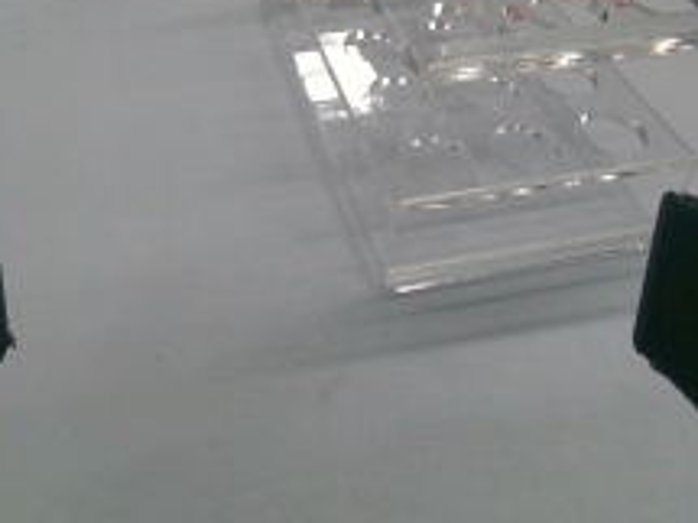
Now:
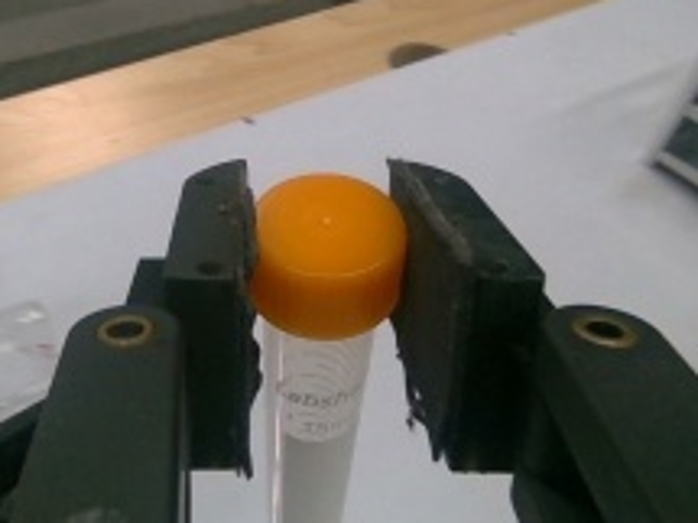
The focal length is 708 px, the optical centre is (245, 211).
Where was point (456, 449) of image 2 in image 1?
on the gripper
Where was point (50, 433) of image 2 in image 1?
on the gripper
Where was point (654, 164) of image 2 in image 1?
out of view
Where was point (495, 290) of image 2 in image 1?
on the gripper
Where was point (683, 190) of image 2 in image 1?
out of view
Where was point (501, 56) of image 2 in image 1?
out of view
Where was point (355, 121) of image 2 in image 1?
out of view
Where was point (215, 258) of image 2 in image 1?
on the gripper
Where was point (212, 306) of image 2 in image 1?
on the gripper
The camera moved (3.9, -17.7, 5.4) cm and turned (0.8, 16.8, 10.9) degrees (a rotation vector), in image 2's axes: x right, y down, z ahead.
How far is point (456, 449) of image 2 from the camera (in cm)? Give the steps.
Same point in image 1: it moves with the camera, so can't triangulate
Depth by eye ≈ 8.3 cm
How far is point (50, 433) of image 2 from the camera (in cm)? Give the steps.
Same point in image 1: it moves with the camera, so can't triangulate
Depth by eye ≈ 5.8 cm
